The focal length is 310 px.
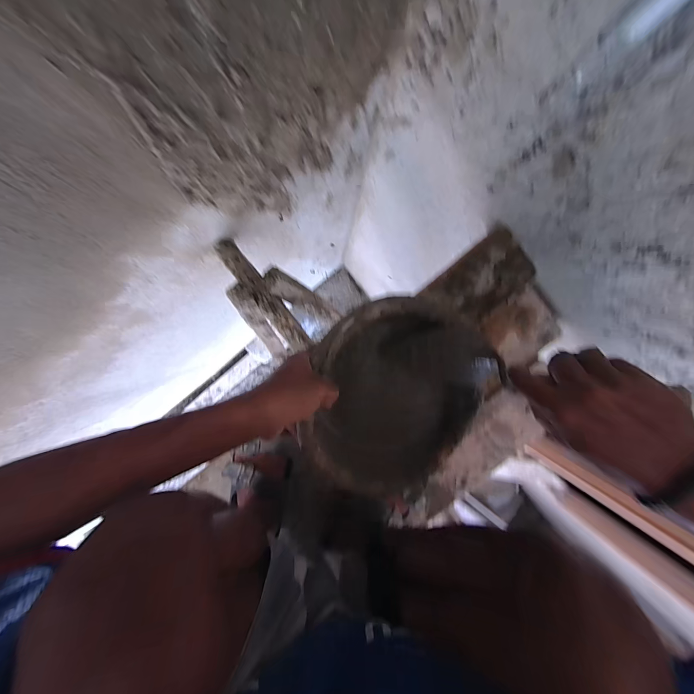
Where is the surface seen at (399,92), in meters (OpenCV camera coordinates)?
(0.091, -0.438, 0.537)

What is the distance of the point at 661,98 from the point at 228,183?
1.608 ft

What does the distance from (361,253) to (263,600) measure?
4.940 ft

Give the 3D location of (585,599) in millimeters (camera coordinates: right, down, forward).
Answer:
(162, 172, 212)

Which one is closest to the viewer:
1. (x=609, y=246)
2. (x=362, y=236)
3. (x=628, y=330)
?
(x=609, y=246)

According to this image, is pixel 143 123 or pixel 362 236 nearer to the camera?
pixel 143 123

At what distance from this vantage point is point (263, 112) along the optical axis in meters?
0.370

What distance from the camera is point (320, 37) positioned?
1.104ft

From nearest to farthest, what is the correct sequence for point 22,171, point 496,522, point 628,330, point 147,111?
point 22,171
point 147,111
point 628,330
point 496,522

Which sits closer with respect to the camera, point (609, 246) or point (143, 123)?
point (143, 123)

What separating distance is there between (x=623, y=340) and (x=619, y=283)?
12.0 centimetres

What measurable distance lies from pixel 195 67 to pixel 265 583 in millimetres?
450

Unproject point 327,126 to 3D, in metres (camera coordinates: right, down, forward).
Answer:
(-0.032, -0.361, 0.511)

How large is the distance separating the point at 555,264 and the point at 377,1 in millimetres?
431

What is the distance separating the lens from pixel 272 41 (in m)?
0.300

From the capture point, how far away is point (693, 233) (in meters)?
0.337

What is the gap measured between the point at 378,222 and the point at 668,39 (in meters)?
0.847

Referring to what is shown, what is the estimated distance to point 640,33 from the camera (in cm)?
27.0

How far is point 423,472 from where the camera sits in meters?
0.430

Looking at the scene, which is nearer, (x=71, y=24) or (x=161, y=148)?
(x=71, y=24)

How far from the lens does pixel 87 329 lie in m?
0.521

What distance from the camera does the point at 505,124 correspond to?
428 mm

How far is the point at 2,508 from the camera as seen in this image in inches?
8.15
